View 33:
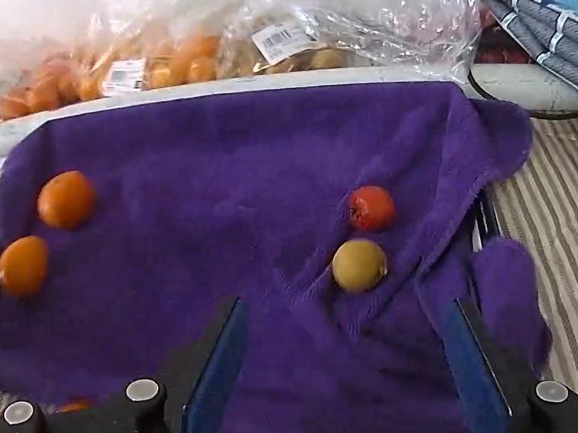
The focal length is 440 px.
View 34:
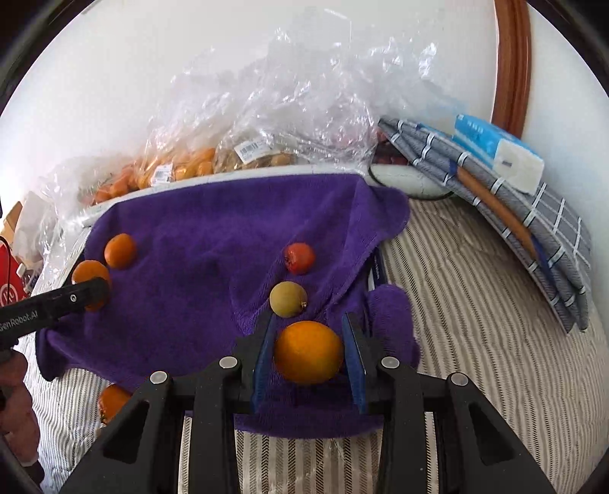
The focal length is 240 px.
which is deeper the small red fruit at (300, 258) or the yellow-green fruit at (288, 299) small red fruit
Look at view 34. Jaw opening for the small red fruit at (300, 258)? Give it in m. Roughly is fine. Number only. 0.02
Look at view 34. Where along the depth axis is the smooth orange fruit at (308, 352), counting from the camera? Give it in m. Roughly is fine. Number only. 0.10
